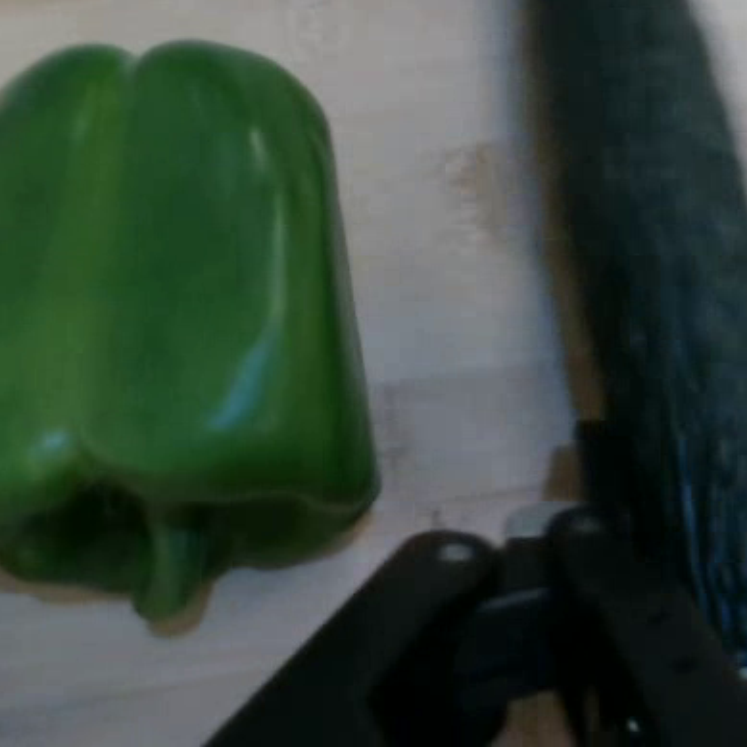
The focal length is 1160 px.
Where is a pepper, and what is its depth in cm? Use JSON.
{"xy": [131, 306], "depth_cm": 16.3}
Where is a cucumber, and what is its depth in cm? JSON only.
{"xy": [661, 210], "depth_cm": 16.8}
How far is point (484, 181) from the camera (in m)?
0.237
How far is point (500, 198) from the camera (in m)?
0.236
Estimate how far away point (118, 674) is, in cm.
20.6
